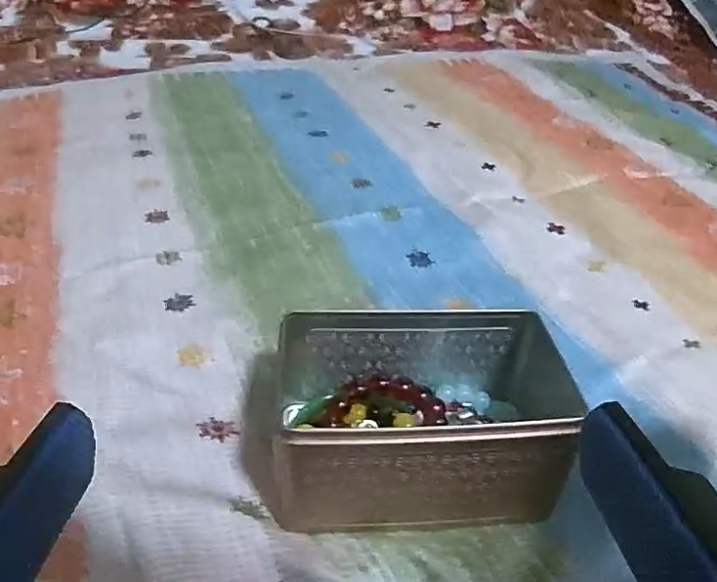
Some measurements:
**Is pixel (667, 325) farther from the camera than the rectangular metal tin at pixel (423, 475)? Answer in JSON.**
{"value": true}

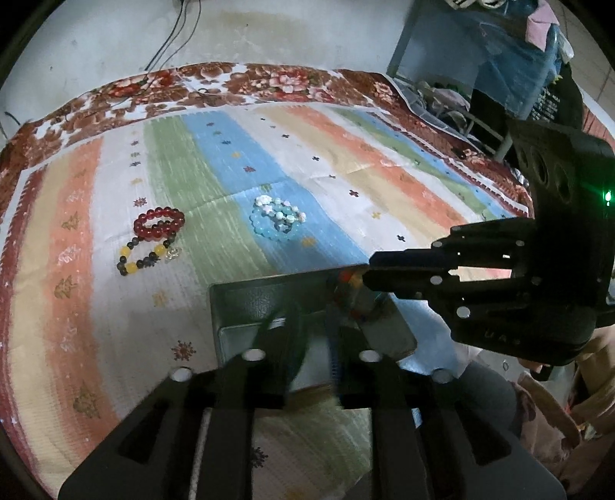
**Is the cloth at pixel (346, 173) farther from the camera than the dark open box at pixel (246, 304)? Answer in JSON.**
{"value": true}

